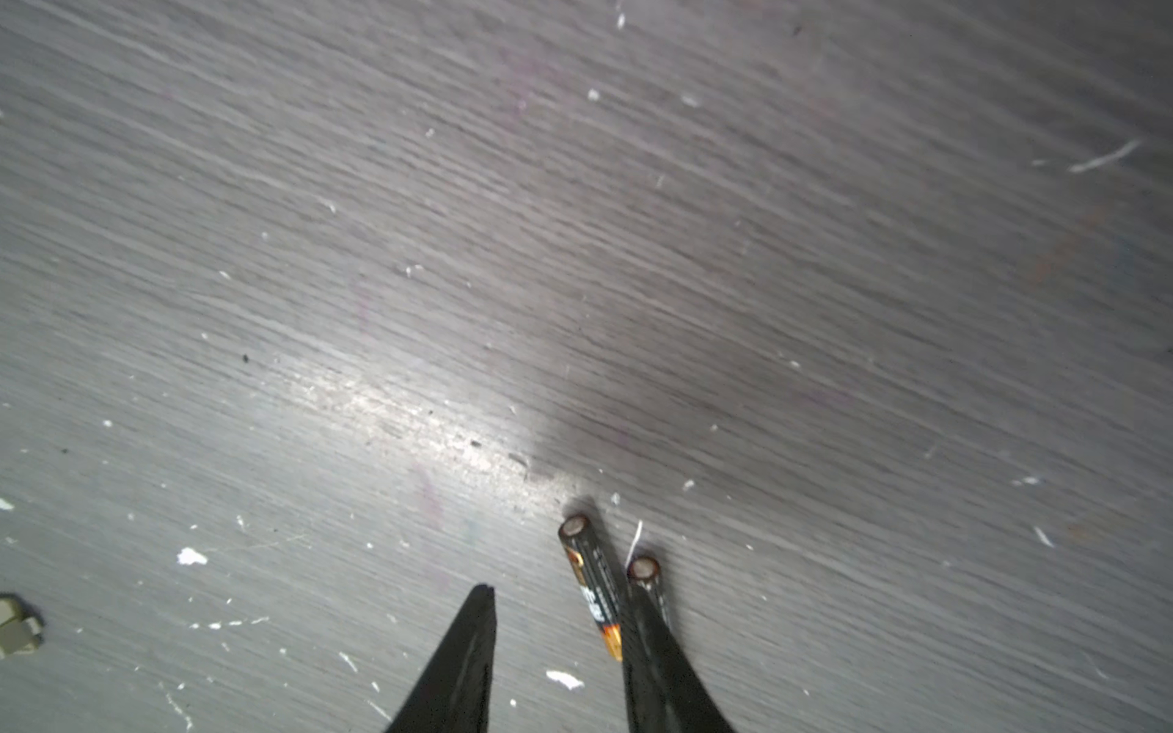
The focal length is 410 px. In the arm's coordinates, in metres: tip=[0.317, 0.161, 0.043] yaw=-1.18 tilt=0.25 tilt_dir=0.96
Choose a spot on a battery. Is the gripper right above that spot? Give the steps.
Battery: pixel (576, 532)
Where the gripper would land: (566, 538)
Gap right in the image ≈ 0.003 m
Gap up in the image ≈ 0.001 m
Image right, in the arm's axes = (cos(yaw), sin(yaw)) = (cos(-1.18), sin(-1.18)) = (0.381, -0.925)
Image up, in the arm's axes = (-sin(yaw), cos(yaw)) = (0.925, 0.381)
Move = gap right × image right + gap up × image up = 0.003 × (0.381, -0.925) + 0.001 × (0.925, 0.381) = (0.002, -0.002) m
Target = tip + move = (0.317, 0.161) + (0.002, -0.002) = (0.319, 0.159) m
Length of the move = √(0.002² + (-0.002)²) = 0.003 m
Lined up (within 0.02 m)? 0.003 < 0.02, so yes
